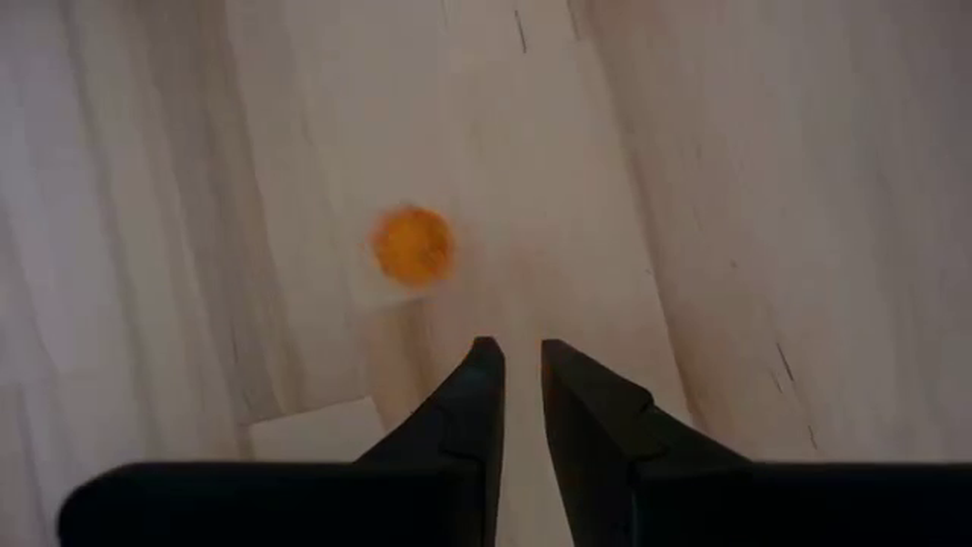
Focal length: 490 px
the tiny orange pumpkin-like trinket width - 1.0 inches.
